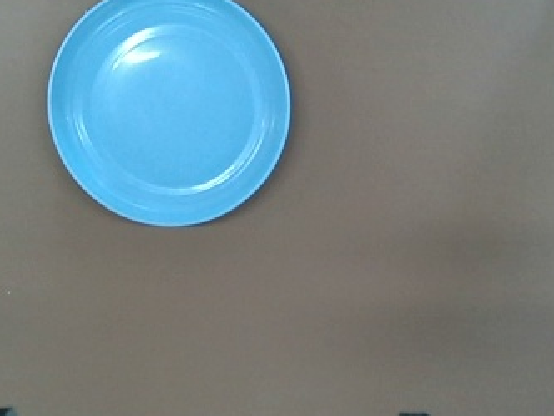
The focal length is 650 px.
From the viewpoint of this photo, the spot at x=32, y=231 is 56 centimetres away.
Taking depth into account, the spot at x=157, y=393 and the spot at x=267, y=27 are 34 centimetres apart.
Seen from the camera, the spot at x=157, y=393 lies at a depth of 59 centimetres.
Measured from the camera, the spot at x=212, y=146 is 55 centimetres away.
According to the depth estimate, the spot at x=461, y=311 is 59 centimetres from the camera.
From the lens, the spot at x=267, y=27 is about 54 centimetres away.
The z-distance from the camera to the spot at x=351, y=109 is 56 centimetres.
